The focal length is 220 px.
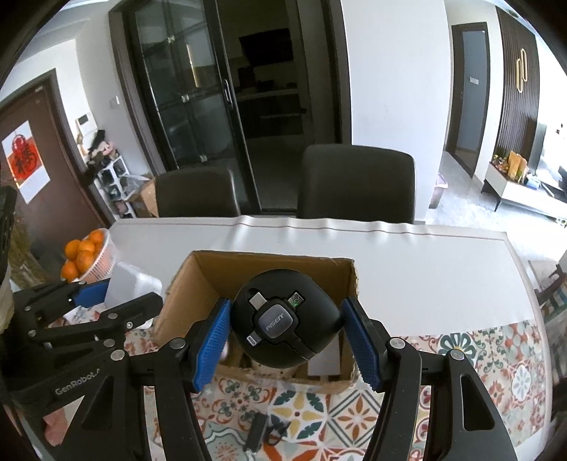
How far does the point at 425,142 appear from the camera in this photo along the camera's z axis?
102.2cm

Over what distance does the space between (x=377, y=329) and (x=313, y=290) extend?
0.036 m

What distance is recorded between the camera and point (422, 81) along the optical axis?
2.498 feet

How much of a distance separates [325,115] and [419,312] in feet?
4.428

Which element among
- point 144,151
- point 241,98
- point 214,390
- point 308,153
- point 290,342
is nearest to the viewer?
point 290,342

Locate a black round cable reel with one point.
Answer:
(287,329)

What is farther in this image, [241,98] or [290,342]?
[241,98]

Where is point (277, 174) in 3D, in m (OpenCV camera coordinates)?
(-0.095, -0.746, 2.262)

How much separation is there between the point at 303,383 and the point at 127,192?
79.28 inches

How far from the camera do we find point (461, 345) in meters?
0.268

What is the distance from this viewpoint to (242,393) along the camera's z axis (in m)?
0.286

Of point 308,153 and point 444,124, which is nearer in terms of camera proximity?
point 308,153

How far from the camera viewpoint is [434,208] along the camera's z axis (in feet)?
5.282

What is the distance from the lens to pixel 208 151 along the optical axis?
1.503 meters

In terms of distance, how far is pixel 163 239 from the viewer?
589mm

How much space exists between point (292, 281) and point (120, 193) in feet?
6.818

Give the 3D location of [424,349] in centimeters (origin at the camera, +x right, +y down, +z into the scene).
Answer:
(23.5, 18.0, 28.8)

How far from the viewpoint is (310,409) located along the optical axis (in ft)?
0.847
